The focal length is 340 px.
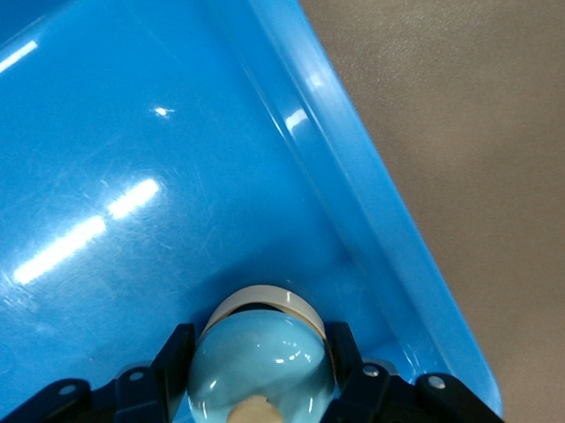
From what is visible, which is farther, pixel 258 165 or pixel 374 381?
pixel 258 165

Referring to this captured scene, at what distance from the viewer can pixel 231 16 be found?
0.433 ft

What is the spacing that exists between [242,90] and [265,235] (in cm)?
6.1

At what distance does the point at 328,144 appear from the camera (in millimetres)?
127

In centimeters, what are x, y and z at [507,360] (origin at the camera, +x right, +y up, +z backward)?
(10.6, -7.0, -16.0)

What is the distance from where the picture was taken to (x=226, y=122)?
14.0 centimetres

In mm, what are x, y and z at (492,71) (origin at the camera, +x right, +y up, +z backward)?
(84, 57, -137)

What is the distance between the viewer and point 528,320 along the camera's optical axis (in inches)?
6.16

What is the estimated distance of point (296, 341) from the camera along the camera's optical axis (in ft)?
0.415

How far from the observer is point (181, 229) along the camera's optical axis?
149mm

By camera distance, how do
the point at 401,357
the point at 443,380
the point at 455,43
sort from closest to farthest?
the point at 443,380
the point at 455,43
the point at 401,357

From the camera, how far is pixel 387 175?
0.128 metres

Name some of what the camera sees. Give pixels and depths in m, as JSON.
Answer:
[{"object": "blue bell", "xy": [260, 367], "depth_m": 0.120}]

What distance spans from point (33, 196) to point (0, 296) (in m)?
0.051

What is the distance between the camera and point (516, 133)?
0.464ft

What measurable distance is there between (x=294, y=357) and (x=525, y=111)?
13.6 centimetres

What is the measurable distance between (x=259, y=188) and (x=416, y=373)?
0.113 meters

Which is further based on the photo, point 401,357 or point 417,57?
point 401,357
